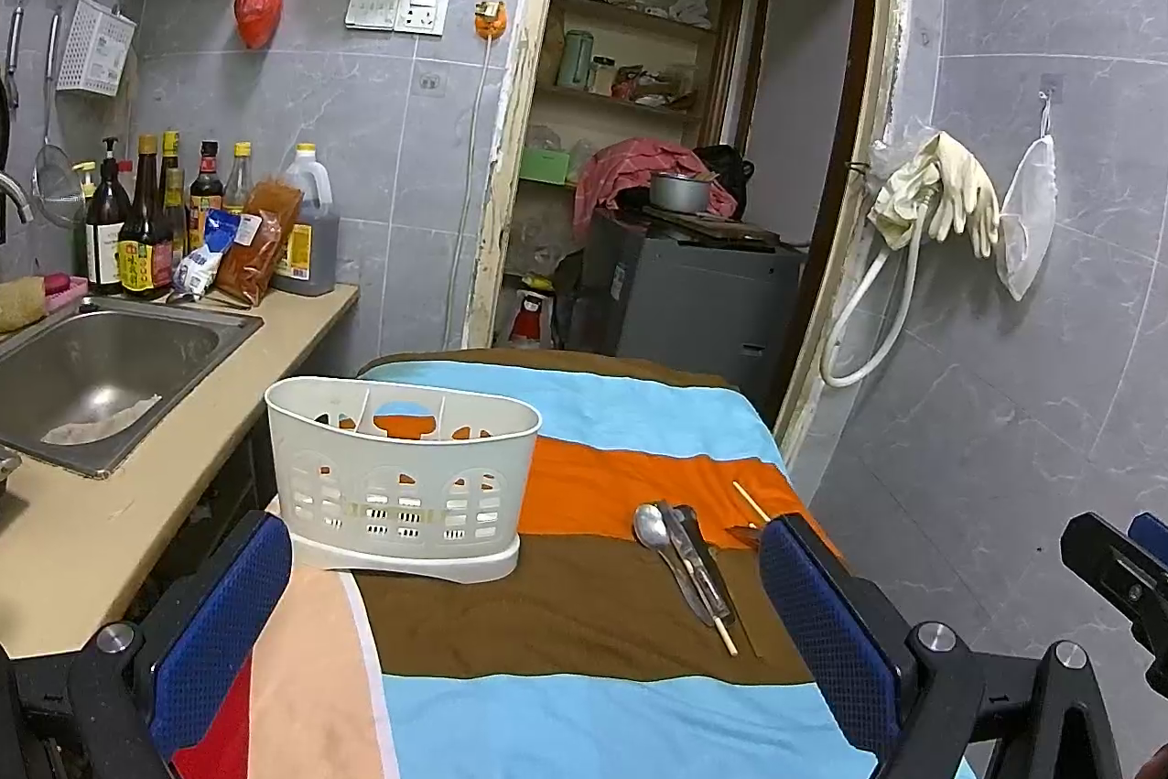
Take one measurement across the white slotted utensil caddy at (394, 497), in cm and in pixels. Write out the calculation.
Physical size ≈ 13.7 cm
Edges: (387, 571), (405, 385)
Size in pixels = √((405 − 387)² + (571 − 385)²) = 187 px
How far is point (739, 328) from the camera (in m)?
1.469
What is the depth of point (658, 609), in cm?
38.9
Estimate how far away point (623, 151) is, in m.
1.927
